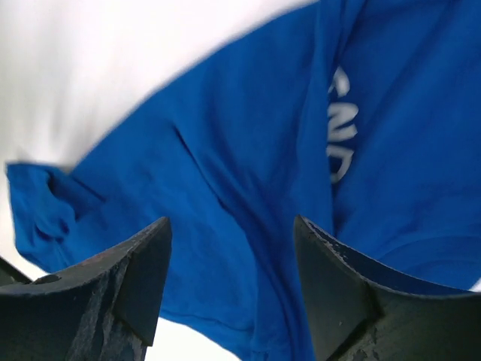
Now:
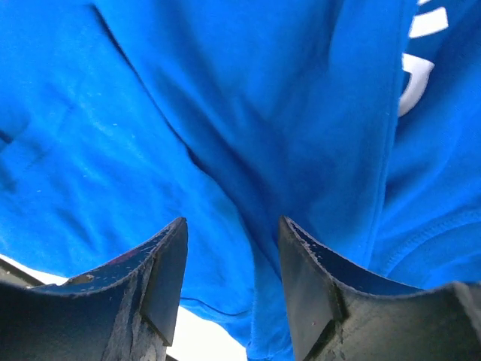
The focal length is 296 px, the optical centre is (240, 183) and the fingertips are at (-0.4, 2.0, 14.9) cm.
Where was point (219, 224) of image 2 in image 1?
[234, 252]
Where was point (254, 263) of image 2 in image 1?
[258, 281]
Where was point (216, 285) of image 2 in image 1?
[232, 302]
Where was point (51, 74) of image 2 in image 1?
[141, 160]
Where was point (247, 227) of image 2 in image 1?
[254, 252]
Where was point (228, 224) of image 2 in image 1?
[241, 251]
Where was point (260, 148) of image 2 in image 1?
[263, 203]
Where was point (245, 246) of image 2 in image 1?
[252, 267]
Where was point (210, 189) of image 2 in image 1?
[232, 228]
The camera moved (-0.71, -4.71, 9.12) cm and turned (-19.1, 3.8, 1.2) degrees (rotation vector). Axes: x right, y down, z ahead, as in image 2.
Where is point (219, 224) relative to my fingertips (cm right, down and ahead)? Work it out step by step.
In image 1: (234, 252)
Lens distortion: small
Without the rotation = (234, 252) rotated by (19.1, -3.8, -1.2) degrees = (215, 152)
Parallax in y = 152 - 224 = -72 px
Pixels from centre = 152 - 183 = -31 px
Depth = (focal length * move down - pixels from centre * move ahead) / parallax = (296 * (-4.71) - (-31) * 9.12) / (-72) = (-1394.16 - (-282.72)) / (-72) = -1111.44 / (-72) = 15.4 cm
Right of the camera = (x - centre x) * depth / focal length = (219 - 240) * 15.4 / 296 = -1.1 cm
Down from the camera = (y - centre y) * depth / focal length = (224 - 183) * 15.4 / 296 = 2.1 cm
Offset = (right, down, depth) - fingertips = (-1.1, 2.1, 15.4) - (-0.4, 2.0, 14.9) = (-0.7, 0.1, 0.5) cm
If I closed now, would that point be between the fingertips? yes
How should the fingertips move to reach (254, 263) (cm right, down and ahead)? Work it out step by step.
In image 1: (258, 281)
Lens distortion: small
Without the rotation = (258, 281) rotated by (19.1, -3.8, -1.2) degrees = (239, 179)
Parallax in y = 179 - 263 = -84 px
Pixels from centre = 179 - 183 = -4 px
Depth = (focal length * move down - pixels from centre * move ahead) / parallax = (296 * (-4.71) - (-4) * 9.12) / (-84) = (-1394.16 - (-36.48)) / (-84) = -1357.68 / (-84) = 16.2 cm
Right of the camera = (x - centre x) * depth / focal length = (254 - 240) * 16.2 / 296 = 0.8 cm
Down from the camera = (y - centre y) * depth / focal length = (263 - 183) * 16.2 / 296 = 4.4 cm
Offset = (right, down, depth) - fingertips = (0.8, 4.4, 16.2) - (-0.4, 2.0, 14.9) = (1.2, 2.4, 1.3) cm
If I closed now, would that point be between the fingertips? no
